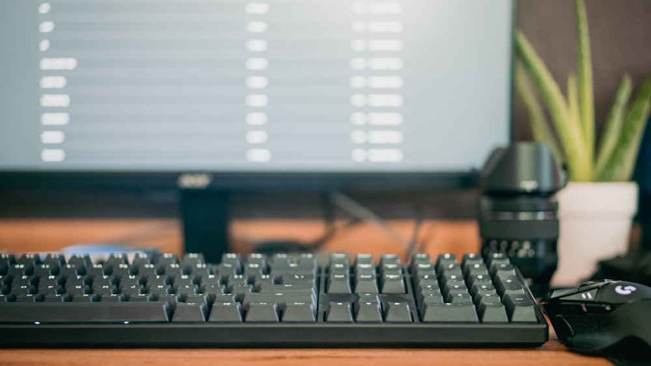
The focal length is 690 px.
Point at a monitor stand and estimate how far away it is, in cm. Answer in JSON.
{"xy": [206, 223], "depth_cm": 74.2}
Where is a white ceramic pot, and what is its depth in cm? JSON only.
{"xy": [592, 227], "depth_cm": 69.2}
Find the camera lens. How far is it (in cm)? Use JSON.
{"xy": [522, 210], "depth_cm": 63.3}
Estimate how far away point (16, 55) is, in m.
0.710
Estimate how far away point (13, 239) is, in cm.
81.6
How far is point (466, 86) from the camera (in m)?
0.707
